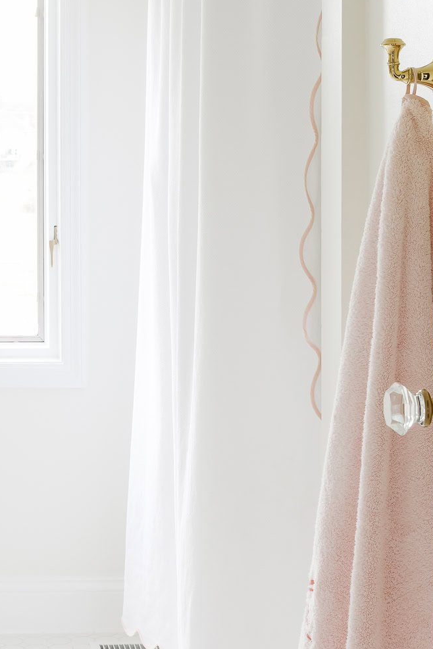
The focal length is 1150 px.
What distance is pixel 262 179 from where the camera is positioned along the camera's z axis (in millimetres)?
2080

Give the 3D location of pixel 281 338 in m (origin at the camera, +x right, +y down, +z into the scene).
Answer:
(0.12, 0.03, 2.10)

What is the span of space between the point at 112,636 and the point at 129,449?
523 millimetres

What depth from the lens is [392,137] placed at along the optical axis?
135 cm

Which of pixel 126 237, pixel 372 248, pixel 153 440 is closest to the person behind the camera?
pixel 372 248

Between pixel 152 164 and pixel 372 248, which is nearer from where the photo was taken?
pixel 372 248

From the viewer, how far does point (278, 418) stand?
211 centimetres

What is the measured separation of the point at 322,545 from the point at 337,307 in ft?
1.53

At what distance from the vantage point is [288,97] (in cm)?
207

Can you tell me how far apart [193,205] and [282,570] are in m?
0.74

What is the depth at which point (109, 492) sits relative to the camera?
10.8 feet

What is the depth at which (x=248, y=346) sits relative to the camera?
82.9 inches

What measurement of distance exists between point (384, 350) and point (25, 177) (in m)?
2.17

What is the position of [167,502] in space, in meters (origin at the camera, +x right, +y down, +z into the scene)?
(-0.11, 0.41, 2.68)

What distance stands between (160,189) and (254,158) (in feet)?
2.26

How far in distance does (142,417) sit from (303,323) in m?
0.90

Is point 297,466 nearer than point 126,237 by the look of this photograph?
Yes

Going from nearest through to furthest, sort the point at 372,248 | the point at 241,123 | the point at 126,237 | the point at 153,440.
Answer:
the point at 372,248 < the point at 241,123 < the point at 153,440 < the point at 126,237

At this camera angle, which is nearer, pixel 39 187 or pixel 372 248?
pixel 372 248

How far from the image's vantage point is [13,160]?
3.33 meters

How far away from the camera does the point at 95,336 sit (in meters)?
3.27

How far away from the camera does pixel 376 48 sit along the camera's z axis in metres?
1.70

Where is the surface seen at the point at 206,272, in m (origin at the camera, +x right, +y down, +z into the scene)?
(-0.02, -0.10, 2.11)
